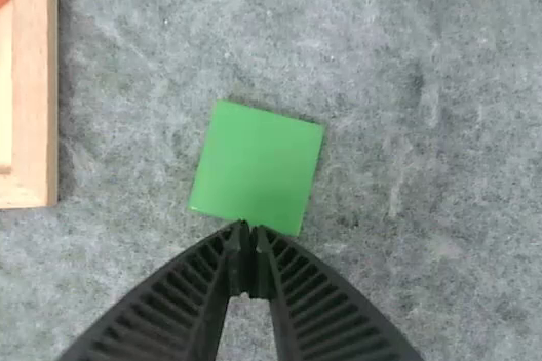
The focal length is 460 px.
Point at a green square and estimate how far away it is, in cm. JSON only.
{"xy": [259, 166], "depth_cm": 14.6}
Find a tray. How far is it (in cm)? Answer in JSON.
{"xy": [34, 71], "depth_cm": 13.2}
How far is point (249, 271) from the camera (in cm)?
12.6
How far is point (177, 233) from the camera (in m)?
0.14
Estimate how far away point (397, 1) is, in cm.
15.9
